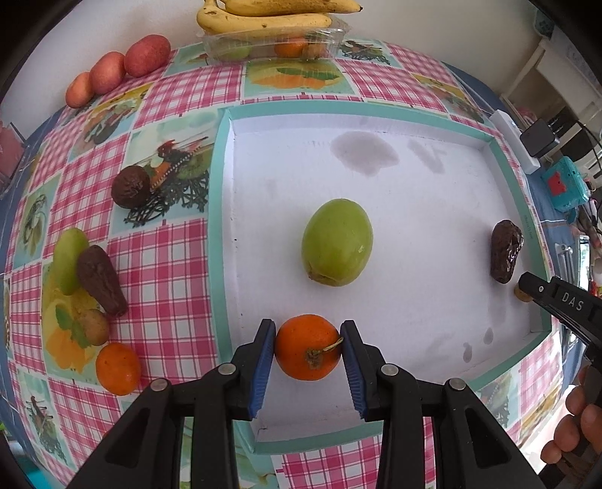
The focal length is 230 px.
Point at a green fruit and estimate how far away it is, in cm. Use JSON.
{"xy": [337, 236], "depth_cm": 11.3}
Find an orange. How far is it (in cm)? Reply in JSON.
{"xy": [301, 340], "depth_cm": 10.0}
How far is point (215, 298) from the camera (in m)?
0.109
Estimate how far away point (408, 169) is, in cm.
17.1
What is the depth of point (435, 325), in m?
0.142
